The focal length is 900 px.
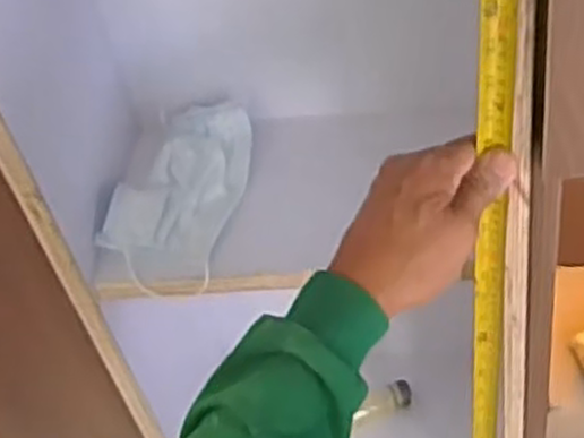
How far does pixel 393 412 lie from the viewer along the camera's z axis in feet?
3.32

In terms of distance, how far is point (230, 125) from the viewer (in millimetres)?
814

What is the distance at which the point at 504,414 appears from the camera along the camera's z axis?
796mm

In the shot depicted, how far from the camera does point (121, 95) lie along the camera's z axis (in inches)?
32.53

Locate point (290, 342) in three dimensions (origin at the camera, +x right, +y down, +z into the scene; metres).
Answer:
(0.000, 0.071, 0.519)

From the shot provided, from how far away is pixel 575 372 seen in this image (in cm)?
91.2

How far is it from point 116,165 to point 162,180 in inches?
1.76

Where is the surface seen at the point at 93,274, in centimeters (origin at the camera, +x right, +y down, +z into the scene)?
(-15.1, 4.4, 72.9)

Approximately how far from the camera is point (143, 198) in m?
0.77

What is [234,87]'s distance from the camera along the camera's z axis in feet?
2.69

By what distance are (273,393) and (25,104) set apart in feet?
0.92

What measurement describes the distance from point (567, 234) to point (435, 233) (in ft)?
1.74

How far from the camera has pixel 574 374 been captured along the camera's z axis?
91.2 centimetres

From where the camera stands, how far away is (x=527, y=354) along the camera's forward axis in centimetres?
75.4

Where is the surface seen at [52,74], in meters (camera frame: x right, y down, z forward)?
(-0.170, -0.103, 0.693)

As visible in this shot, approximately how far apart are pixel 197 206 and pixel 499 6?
0.35 meters
